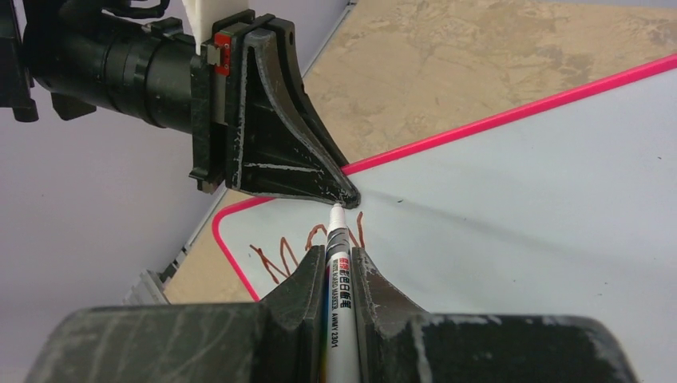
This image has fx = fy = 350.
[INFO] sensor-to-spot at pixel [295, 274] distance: 107mm.
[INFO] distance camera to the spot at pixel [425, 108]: 504mm.
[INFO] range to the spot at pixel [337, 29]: 698mm.
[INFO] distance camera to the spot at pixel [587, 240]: 207mm.
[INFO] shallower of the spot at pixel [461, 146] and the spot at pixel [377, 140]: The spot at pixel [461, 146].
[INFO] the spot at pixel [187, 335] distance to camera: 32mm.
